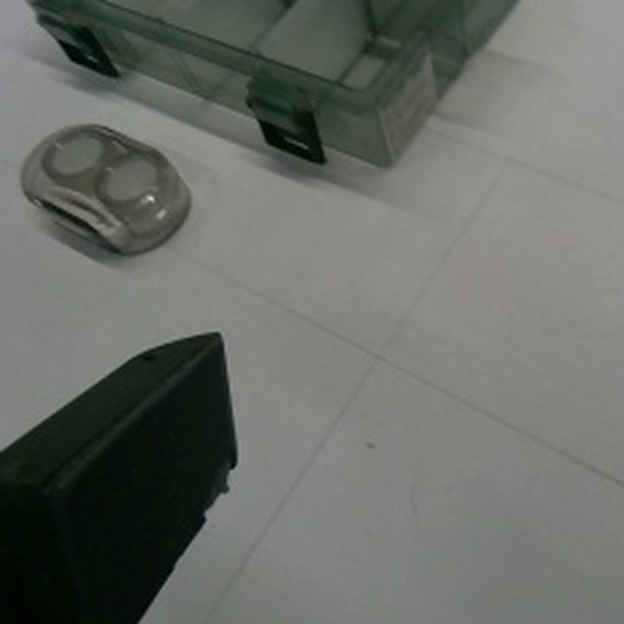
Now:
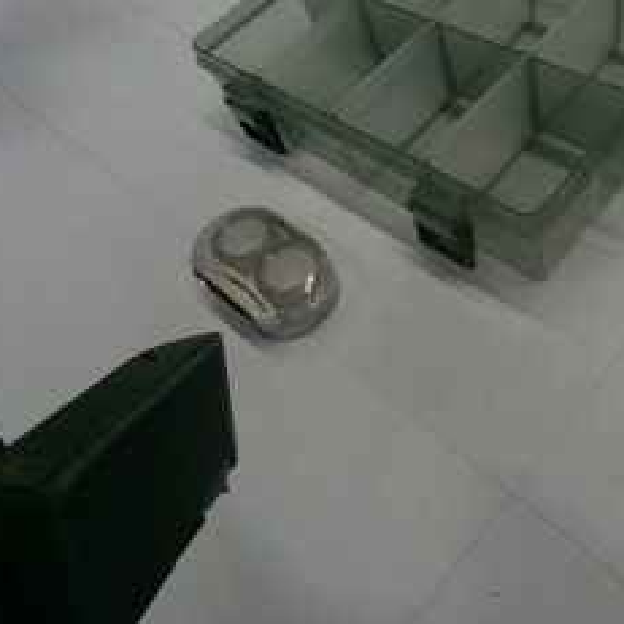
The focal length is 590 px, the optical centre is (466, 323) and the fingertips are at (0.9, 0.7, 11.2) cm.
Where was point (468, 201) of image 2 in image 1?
[304, 87]
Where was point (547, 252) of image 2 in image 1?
[388, 134]
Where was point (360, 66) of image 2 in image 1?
out of view
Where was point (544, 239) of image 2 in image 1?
[381, 117]
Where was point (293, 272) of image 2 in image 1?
[136, 183]
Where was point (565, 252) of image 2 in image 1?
[410, 140]
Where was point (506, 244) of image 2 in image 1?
[350, 134]
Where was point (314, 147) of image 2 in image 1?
[150, 68]
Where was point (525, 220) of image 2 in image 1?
[357, 95]
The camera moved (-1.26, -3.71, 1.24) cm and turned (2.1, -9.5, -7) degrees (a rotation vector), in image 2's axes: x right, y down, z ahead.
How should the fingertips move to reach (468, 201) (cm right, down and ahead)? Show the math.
In image 1: (304, 87)
Lens distortion: small
With the camera's turn undone = (304, 87) rotated by (-2.1, 9.5, 7) degrees = (434, 106)
Shift in y = 106 - 201 = -95 px
Pixels from centre = 106 - 323 = -217 px
Depth = (focal length · move down - pixels from centre · move ahead) / shift = (590 · (-3.71) - (-217) · 1.24) / (-95) = (-2188.9 - (-269.08)) / (-95) = -1919.82 / (-95) = 20.2 cm
Right of the camera = (x - centre x) · depth / focal length = (468 - 466) · 20.2 / 590 = 0.1 cm
Down from the camera = (y - centre y) · depth / focal length = (201 - 323) · 20.2 / 590 = -4.2 cm
From the fingertips = (right, down, depth) - fingertips = (0.1, -4.2, 20.2) - (0.9, 0.7, 11.2) = (-0.8, -4.9, 9.0) cm
Would the fingertips close on that exact spot? no
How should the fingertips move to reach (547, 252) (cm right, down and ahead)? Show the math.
In image 1: (388, 134)
Lens distortion: small
With the camera's turn undone = (388, 134) rotated by (-2.1, 9.5, 7) degrees = (508, 156)
Shift in y = 156 - 252 = -96 px
Pixels from centre = 156 - 323 = -167 px
Depth = (focal length · move down - pixels from centre · move ahead) / shift = (590 · (-3.71) - (-167) · 1.24) / (-96) = (-2188.9 - (-207.08)) / (-96) = -1981.82 / (-96) = 20.6 cm
Right of the camera = (x - centre x) · depth / focal length = (547 - 466) · 20.6 / 590 = 2.8 cm
Down from the camera = (y - centre y) · depth / focal length = (252 - 323) · 20.6 / 590 = -2.5 cm
From the fingertips = (right, down, depth) - fingertips = (2.8, -2.5, 20.6) - (0.9, 0.7, 11.2) = (1.9, -3.2, 9.4) cm
Would the fingertips close on that exact spot? no
